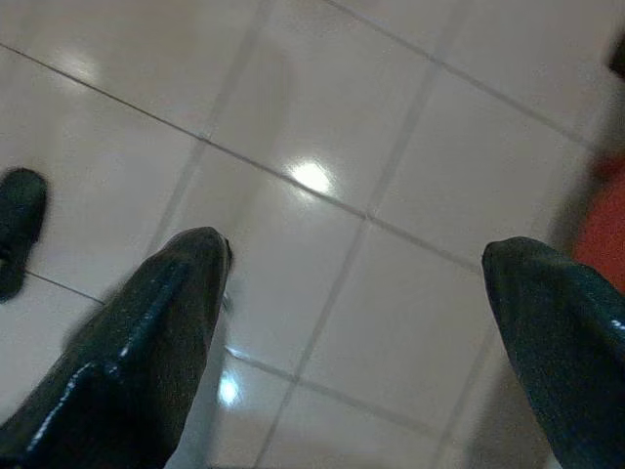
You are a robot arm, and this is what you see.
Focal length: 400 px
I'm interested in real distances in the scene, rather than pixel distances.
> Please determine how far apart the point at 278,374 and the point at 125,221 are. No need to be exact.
~35 cm
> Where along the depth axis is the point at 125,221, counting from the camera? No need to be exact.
The depth is 62 cm.
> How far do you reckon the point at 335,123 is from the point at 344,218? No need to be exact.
About 16 cm, straight-line.
